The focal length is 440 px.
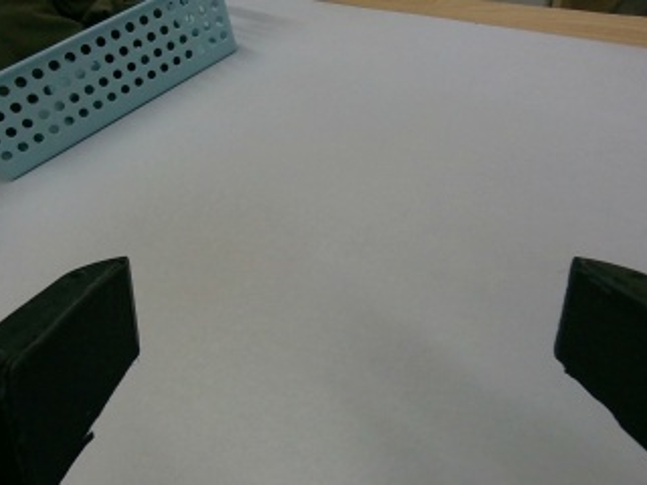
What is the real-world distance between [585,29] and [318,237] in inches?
13.21

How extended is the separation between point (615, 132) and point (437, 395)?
0.672 feet

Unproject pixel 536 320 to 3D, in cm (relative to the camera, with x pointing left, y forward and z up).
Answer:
(-9.4, 19.8, -3.5)

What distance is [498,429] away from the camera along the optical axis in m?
0.171

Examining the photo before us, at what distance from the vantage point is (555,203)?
0.800ft

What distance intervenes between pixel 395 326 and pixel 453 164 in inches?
4.88

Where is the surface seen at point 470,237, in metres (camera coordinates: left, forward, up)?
(-0.078, 0.238, 0.003)

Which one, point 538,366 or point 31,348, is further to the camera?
point 538,366

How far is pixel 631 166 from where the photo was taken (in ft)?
0.825

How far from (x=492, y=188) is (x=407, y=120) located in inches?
3.74

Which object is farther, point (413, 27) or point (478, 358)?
point (413, 27)

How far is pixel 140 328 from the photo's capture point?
0.773 ft

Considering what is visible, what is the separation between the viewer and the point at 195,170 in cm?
33.4

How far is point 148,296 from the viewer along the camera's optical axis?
25.2cm

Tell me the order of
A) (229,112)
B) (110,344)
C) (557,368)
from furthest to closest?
(229,112) → (557,368) → (110,344)

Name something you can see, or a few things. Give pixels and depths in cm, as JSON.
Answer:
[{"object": "basket", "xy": [79, 81], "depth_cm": 38.0}]

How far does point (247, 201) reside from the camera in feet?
0.969

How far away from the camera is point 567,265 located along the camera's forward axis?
21.5cm
